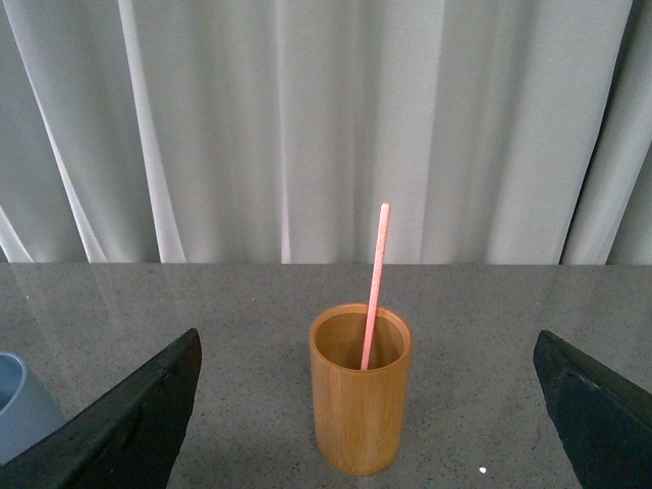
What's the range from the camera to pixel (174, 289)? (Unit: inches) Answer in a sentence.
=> The depth of pixel (174, 289) is 23.9 inches.
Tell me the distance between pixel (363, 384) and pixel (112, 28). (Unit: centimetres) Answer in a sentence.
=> The estimated distance from pixel (112, 28) to pixel (363, 384) is 54.0 centimetres.
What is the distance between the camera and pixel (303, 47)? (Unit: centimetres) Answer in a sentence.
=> The z-distance from the camera to pixel (303, 47) is 49.5 centimetres.
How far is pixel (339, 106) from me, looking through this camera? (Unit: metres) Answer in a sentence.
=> The estimated depth of pixel (339, 106) from the camera is 0.548 metres.
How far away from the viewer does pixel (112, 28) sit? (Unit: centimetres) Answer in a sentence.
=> Pixel (112, 28) lies at roughly 52.0 centimetres from the camera.
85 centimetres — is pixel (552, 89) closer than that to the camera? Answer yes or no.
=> Yes
